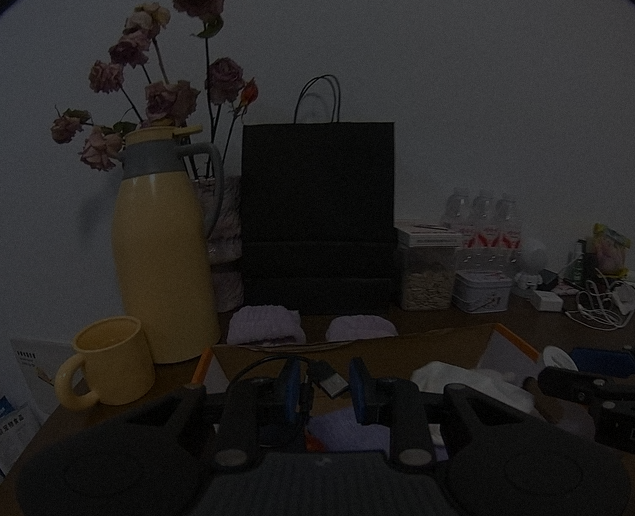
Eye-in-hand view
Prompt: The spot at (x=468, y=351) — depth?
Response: 328 millimeters

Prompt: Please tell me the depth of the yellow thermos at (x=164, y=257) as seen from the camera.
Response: 357 millimeters

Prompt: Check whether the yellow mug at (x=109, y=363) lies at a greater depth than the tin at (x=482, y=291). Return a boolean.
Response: false

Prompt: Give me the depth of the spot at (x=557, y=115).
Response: 553 millimeters

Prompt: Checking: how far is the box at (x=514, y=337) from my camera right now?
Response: 288 millimeters

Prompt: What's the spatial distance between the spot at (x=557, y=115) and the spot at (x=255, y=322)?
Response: 828 millimeters

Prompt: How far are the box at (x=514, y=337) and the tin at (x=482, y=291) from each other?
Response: 241 millimeters

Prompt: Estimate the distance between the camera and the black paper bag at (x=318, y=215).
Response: 510 millimeters

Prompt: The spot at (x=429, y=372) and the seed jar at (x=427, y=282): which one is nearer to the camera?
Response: the spot at (x=429, y=372)

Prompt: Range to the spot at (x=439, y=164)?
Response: 594 millimeters

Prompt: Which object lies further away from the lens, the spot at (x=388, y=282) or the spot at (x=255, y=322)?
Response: the spot at (x=388, y=282)

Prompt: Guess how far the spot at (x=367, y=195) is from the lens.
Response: 497 millimeters

